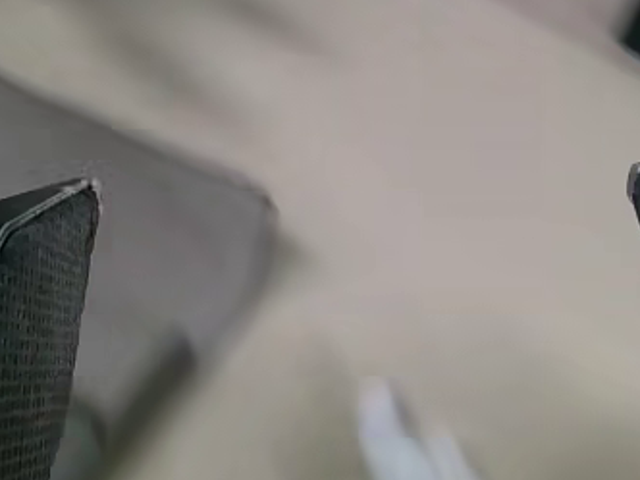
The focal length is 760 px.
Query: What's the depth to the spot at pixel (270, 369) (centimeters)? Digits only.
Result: 24.7
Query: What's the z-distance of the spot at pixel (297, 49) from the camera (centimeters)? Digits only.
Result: 40.0
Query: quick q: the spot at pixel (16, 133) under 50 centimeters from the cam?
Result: yes
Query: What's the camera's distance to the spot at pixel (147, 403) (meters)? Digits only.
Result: 0.226
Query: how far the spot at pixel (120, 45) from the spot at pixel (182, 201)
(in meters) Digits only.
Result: 0.139
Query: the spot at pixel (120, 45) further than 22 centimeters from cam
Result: yes
